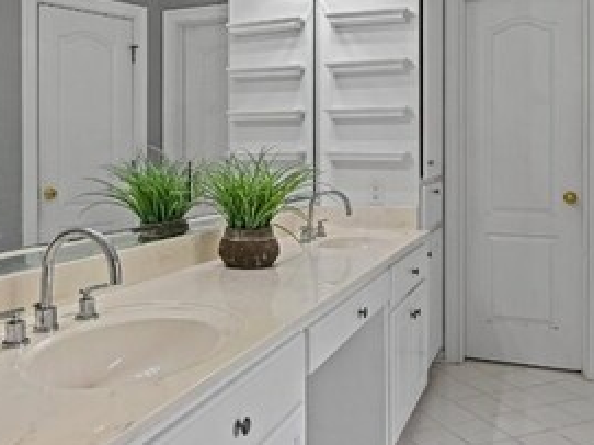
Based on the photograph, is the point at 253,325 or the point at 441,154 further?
the point at 441,154

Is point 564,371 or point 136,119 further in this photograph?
point 564,371

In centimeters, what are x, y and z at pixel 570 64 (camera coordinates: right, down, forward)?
(139, -80, 333)

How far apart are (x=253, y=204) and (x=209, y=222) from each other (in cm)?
26

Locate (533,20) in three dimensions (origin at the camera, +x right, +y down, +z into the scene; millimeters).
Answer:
(1221, -1046, 3380)

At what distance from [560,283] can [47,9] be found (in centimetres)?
287

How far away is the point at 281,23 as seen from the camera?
2722 mm

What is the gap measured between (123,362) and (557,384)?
2567mm

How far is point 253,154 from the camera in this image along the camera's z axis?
2524mm

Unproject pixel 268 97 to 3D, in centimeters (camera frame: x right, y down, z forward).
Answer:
(-11, -50, 264)

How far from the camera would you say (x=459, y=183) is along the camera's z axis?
3.59 metres

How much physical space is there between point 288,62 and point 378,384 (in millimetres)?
1320

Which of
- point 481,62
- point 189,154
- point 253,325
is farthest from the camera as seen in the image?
point 481,62

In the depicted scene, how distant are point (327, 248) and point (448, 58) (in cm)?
154

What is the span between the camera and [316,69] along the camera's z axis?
10.0 ft

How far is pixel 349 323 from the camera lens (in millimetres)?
1934

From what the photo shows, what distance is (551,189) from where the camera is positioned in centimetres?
345

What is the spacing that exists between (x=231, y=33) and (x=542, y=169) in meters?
1.90

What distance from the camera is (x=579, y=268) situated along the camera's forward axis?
11.3ft

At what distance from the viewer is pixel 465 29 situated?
3503 mm

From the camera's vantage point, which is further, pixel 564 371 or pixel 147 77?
pixel 564 371

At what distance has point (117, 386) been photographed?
1.07 meters

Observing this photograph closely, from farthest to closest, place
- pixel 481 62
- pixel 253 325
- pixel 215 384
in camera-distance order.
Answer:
pixel 481 62 > pixel 253 325 > pixel 215 384
